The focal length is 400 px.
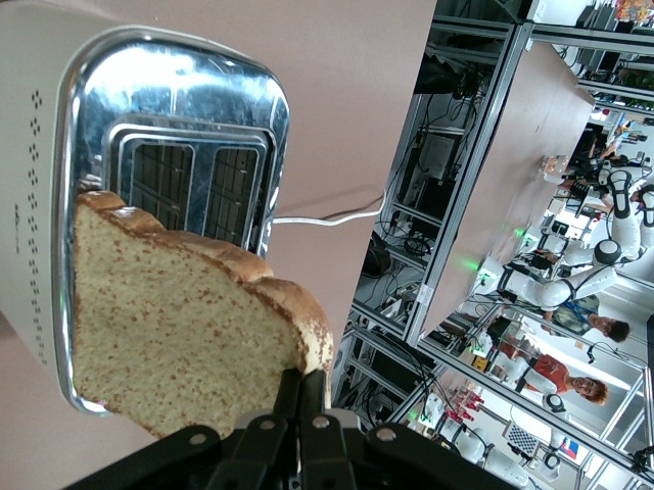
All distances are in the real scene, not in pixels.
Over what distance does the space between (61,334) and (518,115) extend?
4.933 feet

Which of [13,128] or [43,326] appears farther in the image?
[43,326]

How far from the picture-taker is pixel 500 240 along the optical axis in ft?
6.716

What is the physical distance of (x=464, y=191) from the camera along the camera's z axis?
1.325 m

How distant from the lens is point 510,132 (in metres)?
1.380

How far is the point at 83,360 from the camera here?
0.734ft

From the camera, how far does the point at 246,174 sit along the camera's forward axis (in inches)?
10.87

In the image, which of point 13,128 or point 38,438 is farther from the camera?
point 38,438

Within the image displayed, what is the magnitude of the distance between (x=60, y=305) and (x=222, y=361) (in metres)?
0.103

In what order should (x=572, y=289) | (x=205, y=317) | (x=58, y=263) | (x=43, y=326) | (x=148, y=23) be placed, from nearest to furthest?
(x=205, y=317)
(x=58, y=263)
(x=43, y=326)
(x=148, y=23)
(x=572, y=289)

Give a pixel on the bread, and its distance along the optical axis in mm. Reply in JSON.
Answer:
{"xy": [173, 328], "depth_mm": 187}

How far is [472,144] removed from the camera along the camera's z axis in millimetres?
1278

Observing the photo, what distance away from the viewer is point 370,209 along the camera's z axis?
81.3cm

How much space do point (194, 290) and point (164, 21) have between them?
302 millimetres

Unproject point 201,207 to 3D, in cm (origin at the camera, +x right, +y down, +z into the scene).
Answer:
(-8.2, -2.5, 25.2)

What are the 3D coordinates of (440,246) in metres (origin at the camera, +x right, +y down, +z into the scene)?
(0.399, 0.000, 1.416)

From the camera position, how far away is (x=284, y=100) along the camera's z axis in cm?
26.9

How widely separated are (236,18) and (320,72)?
0.509 feet
